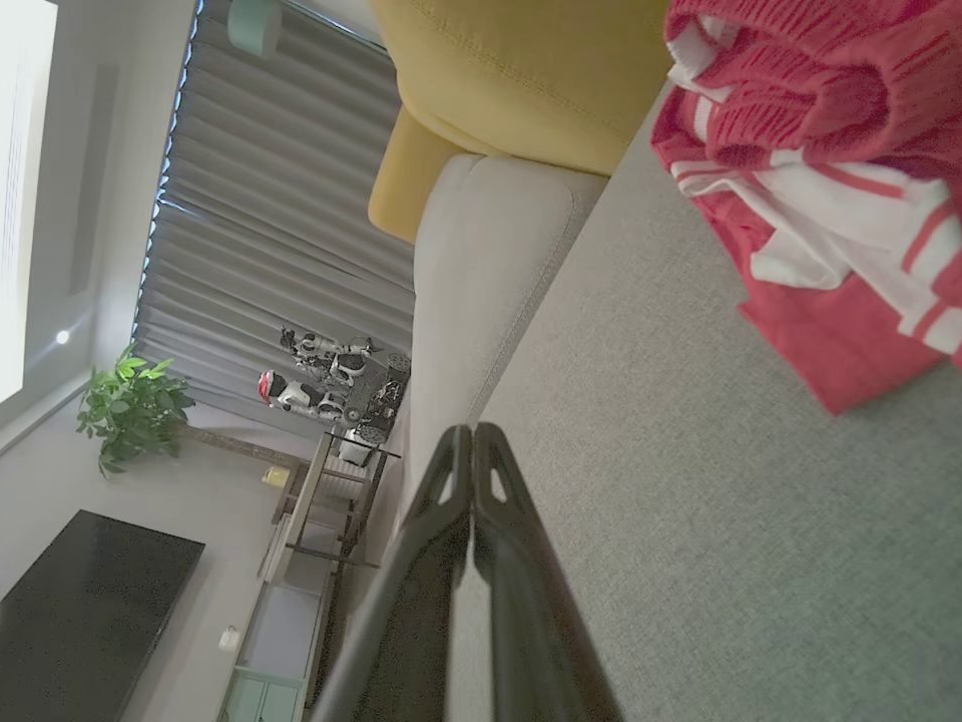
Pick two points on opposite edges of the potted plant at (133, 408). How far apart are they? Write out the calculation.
Real size ≈ 65.1 cm
Edge pixels: (112, 368), (157, 452)
Size in the image = √((157 − 112)² + (452 − 368)²) = 95 px
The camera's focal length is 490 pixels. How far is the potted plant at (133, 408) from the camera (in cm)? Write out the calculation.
Depth = focal length × real size ÷ size in the image = 490 × 65.1 ÷ 95 = 335.8 cm
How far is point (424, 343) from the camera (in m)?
1.054
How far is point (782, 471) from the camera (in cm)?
16.6
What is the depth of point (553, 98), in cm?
49.2
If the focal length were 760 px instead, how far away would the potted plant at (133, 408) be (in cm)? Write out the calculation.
Depth = focal length × real size ÷ size in the image = 760 × 65.1 ÷ 95 = 520.8 cm
